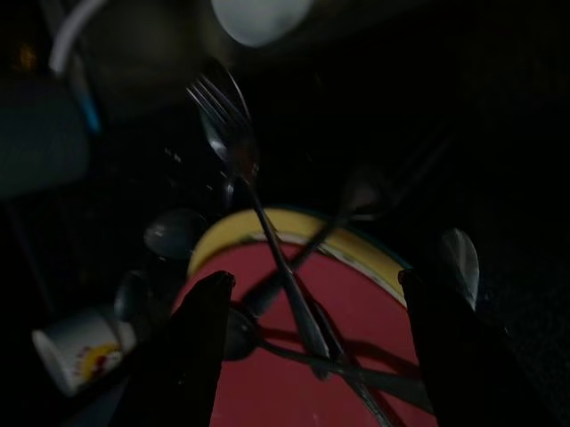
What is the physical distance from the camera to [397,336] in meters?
0.16

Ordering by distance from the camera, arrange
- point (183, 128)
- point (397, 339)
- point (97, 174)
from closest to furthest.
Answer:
1. point (397, 339)
2. point (183, 128)
3. point (97, 174)

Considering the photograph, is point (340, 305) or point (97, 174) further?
point (97, 174)

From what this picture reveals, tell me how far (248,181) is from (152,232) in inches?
4.93

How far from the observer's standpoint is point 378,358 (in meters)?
0.17

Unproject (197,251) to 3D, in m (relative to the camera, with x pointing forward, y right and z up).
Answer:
(0.254, -0.066, -0.026)

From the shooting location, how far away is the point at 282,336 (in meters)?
0.20

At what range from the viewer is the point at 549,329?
0.14 meters

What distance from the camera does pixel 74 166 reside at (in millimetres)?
354

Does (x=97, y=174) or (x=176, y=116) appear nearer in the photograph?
(x=176, y=116)

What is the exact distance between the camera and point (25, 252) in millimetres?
419

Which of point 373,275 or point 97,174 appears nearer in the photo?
point 373,275

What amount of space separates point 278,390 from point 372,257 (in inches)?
4.43

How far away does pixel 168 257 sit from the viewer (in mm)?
303

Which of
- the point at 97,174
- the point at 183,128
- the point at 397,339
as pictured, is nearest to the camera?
the point at 397,339

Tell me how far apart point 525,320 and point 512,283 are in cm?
1.7

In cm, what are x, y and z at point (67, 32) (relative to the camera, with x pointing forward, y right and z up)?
(33.2, -20.9, 17.1)

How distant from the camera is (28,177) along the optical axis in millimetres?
328

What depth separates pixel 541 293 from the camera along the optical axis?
0.14m

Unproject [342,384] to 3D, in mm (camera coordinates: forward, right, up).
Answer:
(184, 27, -87)

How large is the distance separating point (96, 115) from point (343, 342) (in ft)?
1.05

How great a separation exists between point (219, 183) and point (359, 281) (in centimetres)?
12.2

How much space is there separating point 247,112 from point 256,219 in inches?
2.39
